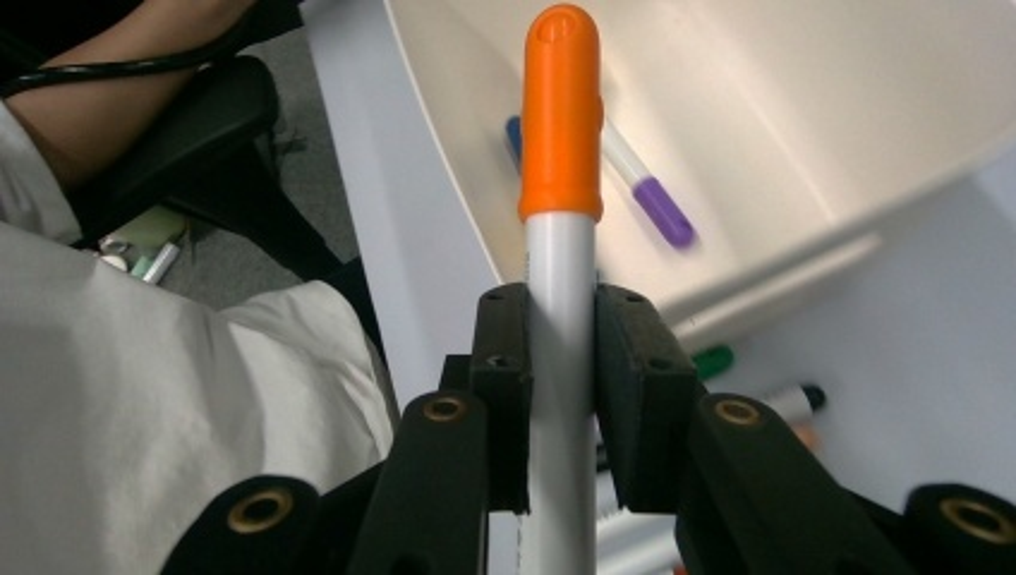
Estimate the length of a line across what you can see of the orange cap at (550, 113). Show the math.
Real span ≈ 1.6 cm
Edge pixels: (522, 113), (601, 114)
Span in pixels = √((601 − 522)² + (114 − 113)²) = 79 px
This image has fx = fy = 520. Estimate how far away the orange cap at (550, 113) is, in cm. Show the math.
Distance = focal length × real span ÷ span in pixels = 520 × 1.6 ÷ 79 = 10.5 cm
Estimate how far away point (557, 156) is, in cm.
10.0
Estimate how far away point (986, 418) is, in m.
0.243
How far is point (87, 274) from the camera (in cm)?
40.0
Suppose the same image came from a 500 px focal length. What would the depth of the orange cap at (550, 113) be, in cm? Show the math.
Distance = focal length × real span ÷ span in pixels = 500 × 1.6 ÷ 79 = 10.1 cm
